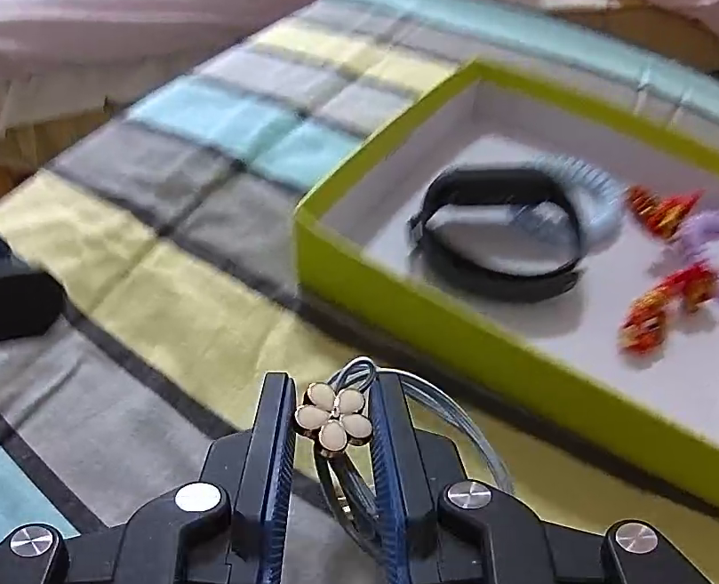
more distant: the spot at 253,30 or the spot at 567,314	The spot at 253,30.
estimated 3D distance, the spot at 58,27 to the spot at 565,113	56.1 cm.
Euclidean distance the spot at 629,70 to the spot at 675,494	28.4 cm.
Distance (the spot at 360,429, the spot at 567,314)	11.0 cm.
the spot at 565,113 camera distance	24.7 cm.
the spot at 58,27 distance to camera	50.7 cm.
